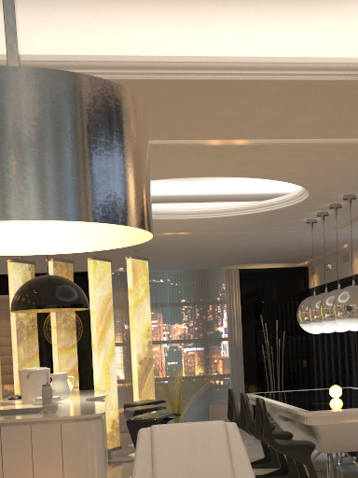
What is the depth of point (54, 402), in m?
7.31
